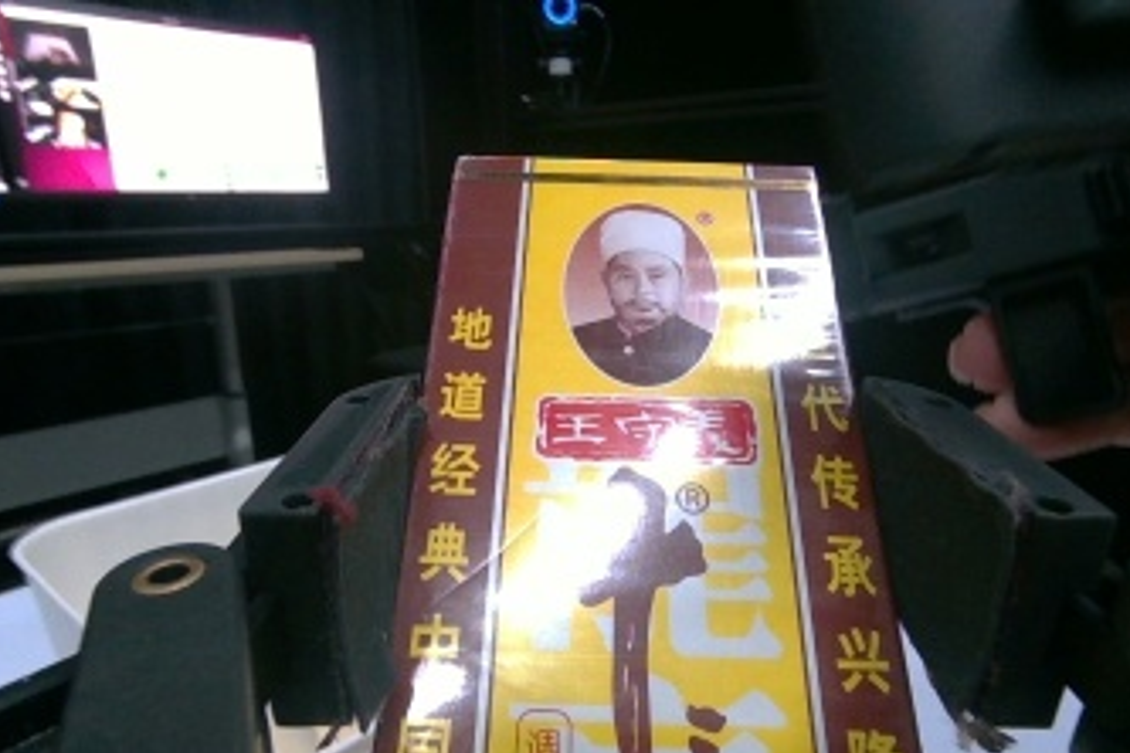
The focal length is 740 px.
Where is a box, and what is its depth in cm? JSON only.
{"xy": [653, 656], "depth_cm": 7.4}
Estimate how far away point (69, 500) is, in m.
1.88
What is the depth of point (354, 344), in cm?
249.7
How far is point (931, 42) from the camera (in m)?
0.07
